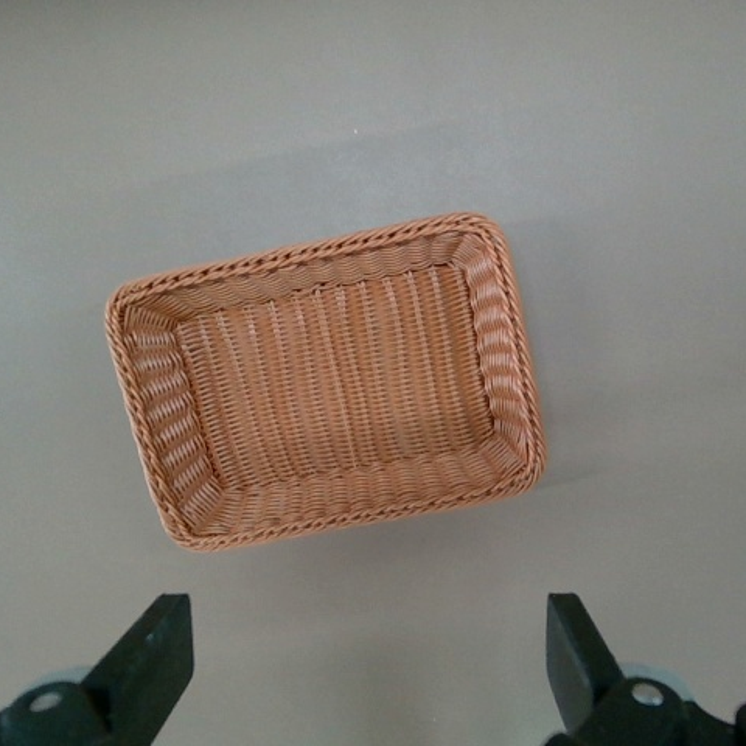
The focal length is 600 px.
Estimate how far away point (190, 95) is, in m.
0.530
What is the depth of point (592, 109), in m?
0.527
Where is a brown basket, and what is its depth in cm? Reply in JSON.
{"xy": [322, 258], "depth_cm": 49.1}
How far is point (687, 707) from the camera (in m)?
0.102
